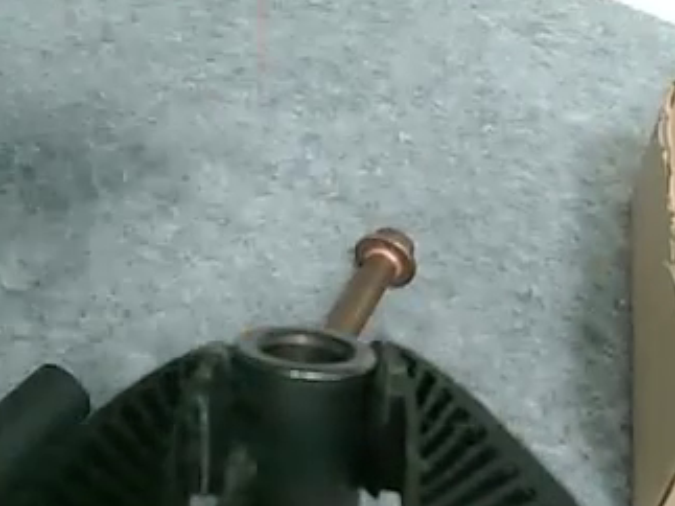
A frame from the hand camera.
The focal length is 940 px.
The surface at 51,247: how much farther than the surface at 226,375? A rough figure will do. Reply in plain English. With the surface at 226,375 set to zero depth, the surface at 51,247 sits at 17 cm.
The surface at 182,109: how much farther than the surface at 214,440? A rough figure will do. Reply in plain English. With the surface at 214,440 set to zero depth, the surface at 182,109 sits at 24 cm.
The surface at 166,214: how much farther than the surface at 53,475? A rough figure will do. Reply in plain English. With the surface at 53,475 set to zero depth, the surface at 166,214 sits at 21 cm.
